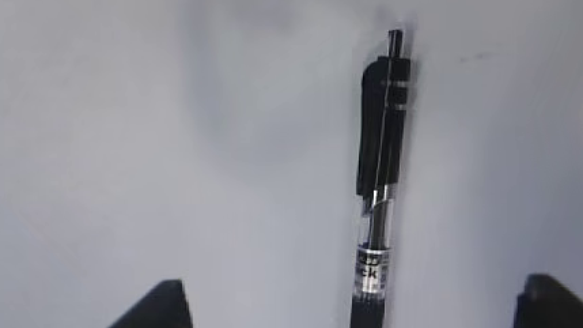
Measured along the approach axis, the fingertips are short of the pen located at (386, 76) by 112 millimetres.
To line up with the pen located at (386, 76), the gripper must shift right.
